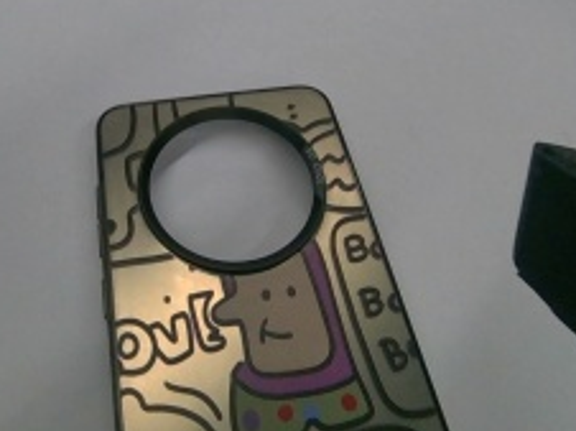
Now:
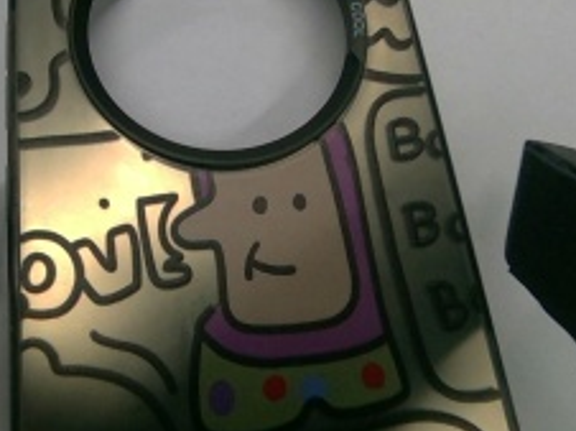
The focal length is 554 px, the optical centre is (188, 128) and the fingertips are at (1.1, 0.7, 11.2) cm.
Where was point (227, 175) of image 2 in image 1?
[243, 277]
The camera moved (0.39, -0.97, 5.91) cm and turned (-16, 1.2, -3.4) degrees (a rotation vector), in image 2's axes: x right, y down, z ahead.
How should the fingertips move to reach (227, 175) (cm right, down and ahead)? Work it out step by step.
Same point in image 1: (243, 277)
Lens distortion: small
With the camera's turn undone = (243, 277) rotated by (16, -1.2, 3.4) degrees = (225, 121)
Shift in y = 121 − 175 = -54 px
Pixels from centre = 121 − 128 = -7 px
Depth = (focal length × move down − pixels from centre × move ahead) ÷ shift = (554 × (-0.97) − (-7) × 5.91) ÷ (-54) = (-537.38 − (-41.37)) ÷ (-54) = -496.01 ÷ (-54) = 9.2 cm
Right of the camera = (x − centre x) × depth ÷ focal length = (227 − 188) × 9.2 ÷ 554 = 0.6 cm
Down from the camera = (y − centre y) × depth ÷ focal length = (175 − 128) × 9.2 ÷ 554 = 0.8 cm
From the fingertips = (right, down, depth) − fingertips = (0.6, 0.8, 9.2) − (1.1, 0.7, 11.2) = (-0.5, 0.1, -2.0) cm
Between the fingers? yes
